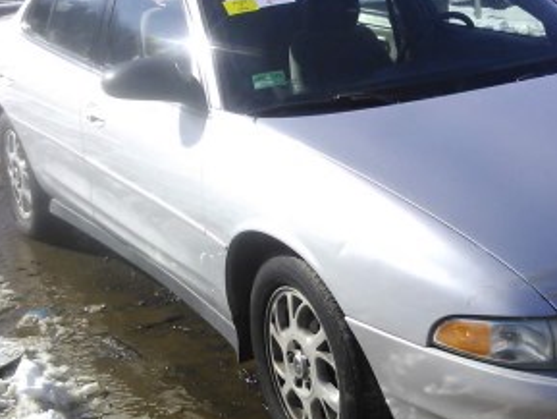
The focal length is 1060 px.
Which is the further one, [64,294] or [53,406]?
[64,294]

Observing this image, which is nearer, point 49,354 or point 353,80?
point 353,80

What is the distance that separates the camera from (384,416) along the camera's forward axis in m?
2.90

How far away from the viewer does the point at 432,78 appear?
365 cm

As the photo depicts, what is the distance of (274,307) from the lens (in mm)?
3265

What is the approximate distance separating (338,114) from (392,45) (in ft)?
1.97

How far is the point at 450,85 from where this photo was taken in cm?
358

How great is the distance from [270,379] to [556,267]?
1191mm

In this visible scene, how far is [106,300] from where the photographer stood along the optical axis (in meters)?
4.96

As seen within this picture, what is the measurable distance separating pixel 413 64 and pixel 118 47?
1.27 metres

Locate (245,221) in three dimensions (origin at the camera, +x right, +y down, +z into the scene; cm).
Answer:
(-10, 4, 327)

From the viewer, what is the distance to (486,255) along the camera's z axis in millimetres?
2564

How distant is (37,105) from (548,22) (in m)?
2.35

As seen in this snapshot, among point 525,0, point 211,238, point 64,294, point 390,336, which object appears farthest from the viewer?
point 64,294

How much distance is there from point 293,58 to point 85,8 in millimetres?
1455

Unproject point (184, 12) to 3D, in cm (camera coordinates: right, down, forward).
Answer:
(-33, -70, 387)

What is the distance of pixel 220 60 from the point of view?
3.63 m

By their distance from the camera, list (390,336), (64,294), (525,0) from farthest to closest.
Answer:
(64,294) → (525,0) → (390,336)

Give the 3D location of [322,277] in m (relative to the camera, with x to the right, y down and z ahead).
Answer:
(0.12, 0.19, 2.93)

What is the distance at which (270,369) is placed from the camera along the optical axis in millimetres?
3382

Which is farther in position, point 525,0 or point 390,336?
point 525,0

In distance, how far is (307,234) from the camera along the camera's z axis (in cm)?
299

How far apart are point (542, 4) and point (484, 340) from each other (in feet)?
7.19
